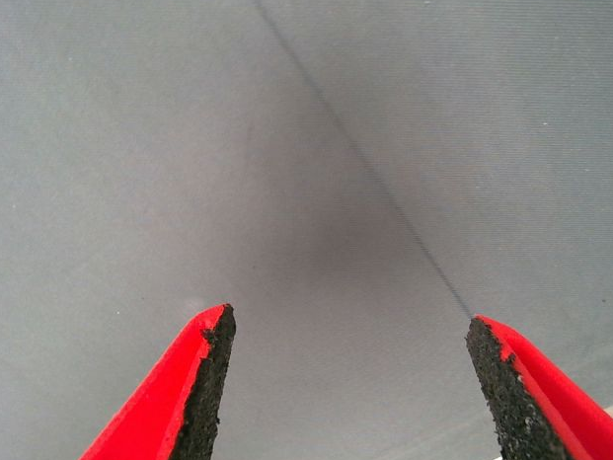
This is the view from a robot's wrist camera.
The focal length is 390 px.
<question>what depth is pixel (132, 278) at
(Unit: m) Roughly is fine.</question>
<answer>0.21</answer>
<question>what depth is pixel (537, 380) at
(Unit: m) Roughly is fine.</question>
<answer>0.07</answer>
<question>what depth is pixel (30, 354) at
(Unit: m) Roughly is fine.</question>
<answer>0.23</answer>
